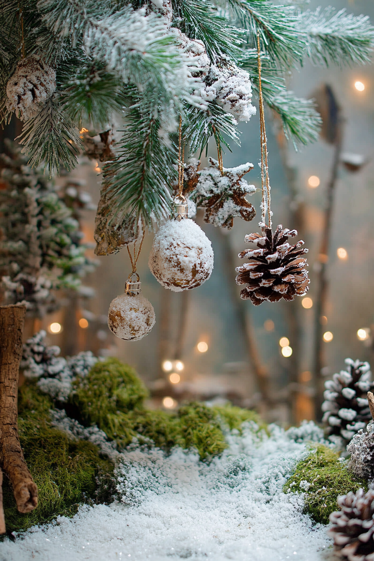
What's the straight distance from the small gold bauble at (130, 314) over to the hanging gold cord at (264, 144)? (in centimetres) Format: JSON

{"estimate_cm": 18}

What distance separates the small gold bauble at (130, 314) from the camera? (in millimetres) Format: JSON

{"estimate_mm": 397}

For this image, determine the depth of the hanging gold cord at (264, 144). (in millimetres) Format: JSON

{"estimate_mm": 409}

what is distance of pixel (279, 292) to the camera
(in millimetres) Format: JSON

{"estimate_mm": 380}

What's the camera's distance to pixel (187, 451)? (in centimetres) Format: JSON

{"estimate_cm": 52}

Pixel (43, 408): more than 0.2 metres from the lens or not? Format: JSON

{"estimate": true}

